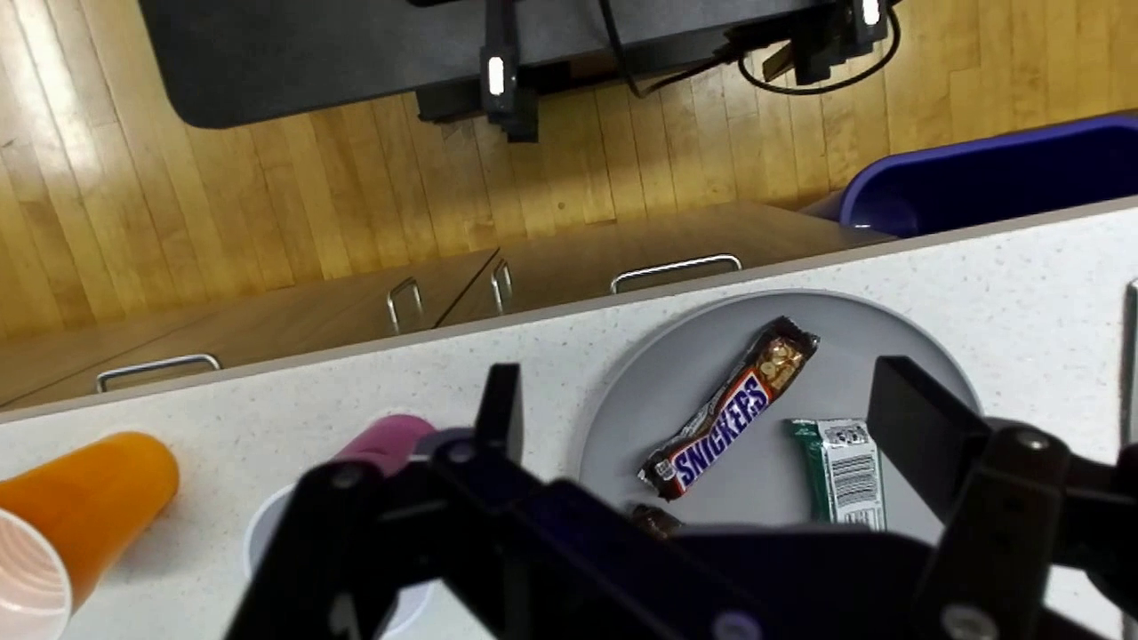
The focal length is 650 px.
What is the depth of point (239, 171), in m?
1.232
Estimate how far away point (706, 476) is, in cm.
42.5
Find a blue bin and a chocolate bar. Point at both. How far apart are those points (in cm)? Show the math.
Blue bin: pixel (1009, 176), depth ≈ 89.9 cm
Chocolate bar: pixel (768, 367), depth ≈ 38.3 cm
Gap across the image ≈ 53.5 cm
Depth gap = 89.9 − 38.3 = 51.6 cm
Straight-line distance = √(gap across the image² + depth gap²) = √(53.5² + 51.6²) = 74.3 cm
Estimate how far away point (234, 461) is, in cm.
42.6
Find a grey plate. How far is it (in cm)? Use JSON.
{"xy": [752, 490], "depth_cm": 42.7}
